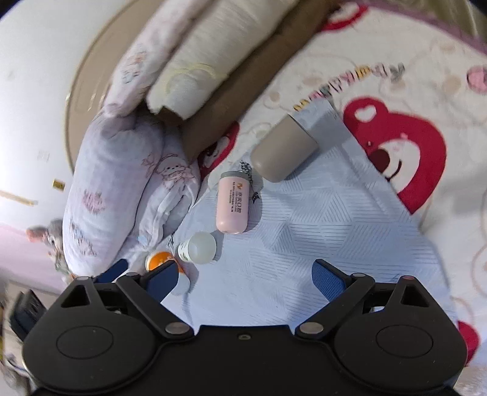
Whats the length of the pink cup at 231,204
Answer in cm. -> I'd guess 12.1 cm.
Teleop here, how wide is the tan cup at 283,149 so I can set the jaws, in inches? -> Best guess: 3.0 in.
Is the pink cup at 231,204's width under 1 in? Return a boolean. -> false
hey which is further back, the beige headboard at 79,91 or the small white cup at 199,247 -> My answer is the beige headboard.
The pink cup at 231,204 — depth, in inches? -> About 16.4 in from the camera.
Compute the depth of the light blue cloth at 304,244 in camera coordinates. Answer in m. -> 0.338 m.
